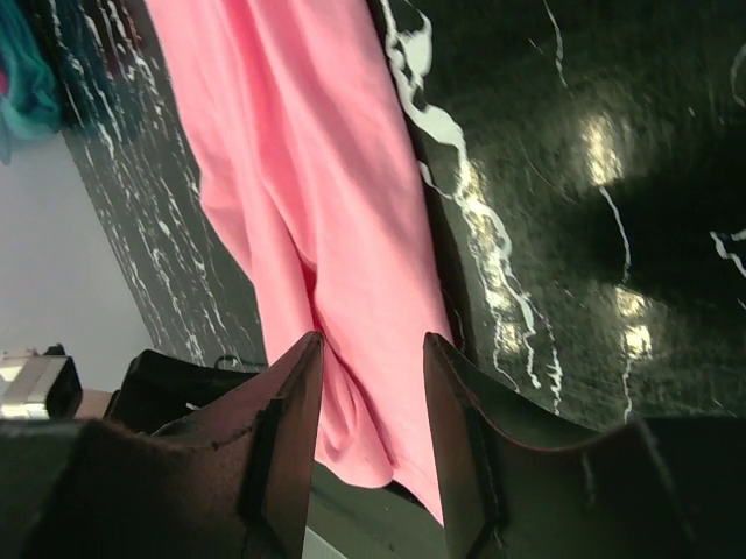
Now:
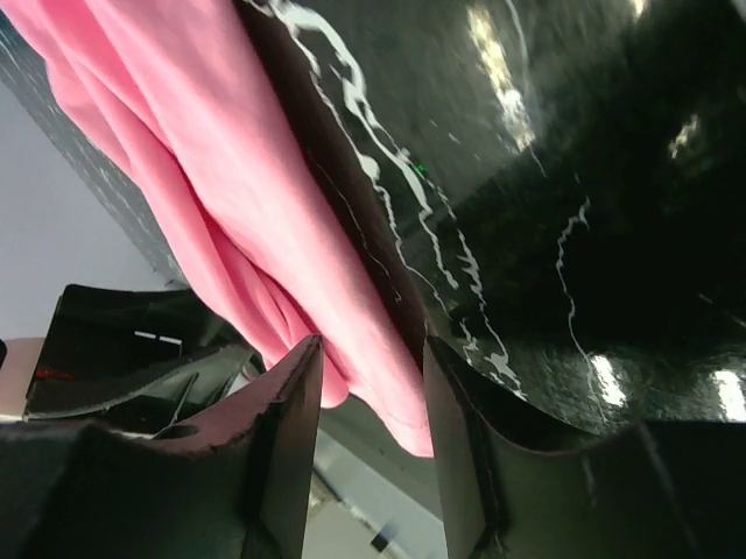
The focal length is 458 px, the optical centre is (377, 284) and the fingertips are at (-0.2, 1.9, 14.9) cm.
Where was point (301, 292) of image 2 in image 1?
[377, 382]
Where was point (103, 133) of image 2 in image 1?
[232, 231]
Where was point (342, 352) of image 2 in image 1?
[397, 439]
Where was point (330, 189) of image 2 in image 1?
[449, 306]
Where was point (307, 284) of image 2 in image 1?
[388, 376]
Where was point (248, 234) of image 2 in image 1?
[345, 329]
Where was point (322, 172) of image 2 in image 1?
[444, 295]
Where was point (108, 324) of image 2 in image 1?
[173, 391]
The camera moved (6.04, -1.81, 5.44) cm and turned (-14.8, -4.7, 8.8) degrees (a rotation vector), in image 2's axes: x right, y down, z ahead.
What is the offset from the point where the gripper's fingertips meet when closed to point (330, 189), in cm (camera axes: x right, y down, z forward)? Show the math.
In image 1: (449, 306)
Lens distortion: small
Corrected for the turn = (449, 306) rotated by (14.8, 4.7, -8.8) degrees = (484, 171)
Parallax in x = 484 − 330 = 154 px
Pixels from centre = 484 − 377 = 107 px
Depth = (focal length × move right − pixels from centre × move ahead) / parallax = (458 × 6.04 − 107 × 5.44) / 154 = (2766.32 − 582.08) / 154 = 2184.24 / 154 = 14.2 cm
Right of the camera = (x − centre x) × depth / focal length = (330 − 377) × 14.2 / 458 = -1.5 cm
Down from the camera = (y − centre y) × depth / focal length = (189 − 284) × 14.2 / 458 = -2.9 cm
From the fingertips = (right, down, depth) − fingertips = (-1.5, -2.9, 14.2) − (-0.2, 1.9, 14.9) = (-1.3, -4.8, -0.7) cm
Would closing now pinch that exact spot? no
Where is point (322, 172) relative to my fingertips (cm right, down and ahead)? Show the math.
In image 1: (444, 295)
Lens distortion: small
Corrected for the turn = (444, 295) rotated by (14.8, 4.7, -8.8) degrees = (477, 160)
Parallax in x = 477 − 322 = 155 px
Pixels from centre = 477 − 377 = 100 px
Depth = (focal length × move right − pixels from centre × move ahead) / parallax = (458 × 6.04 − 100 × 5.44) / 155 = (2766.32 − 544) / 155 = 2222.32 / 155 = 14.3 cm
Right of the camera = (x − centre x) × depth / focal length = (322 − 377) × 14.3 / 458 = -1.7 cm
Down from the camera = (y − centre y) × depth / focal length = (172 − 284) × 14.3 / 458 = -3.5 cm
From the fingertips = (right, down, depth) − fingertips = (-1.7, -3.5, 14.3) − (-0.2, 1.9, 14.9) = (-1.5, -5.4, -0.6) cm
Would closing now pinch that exact spot? no
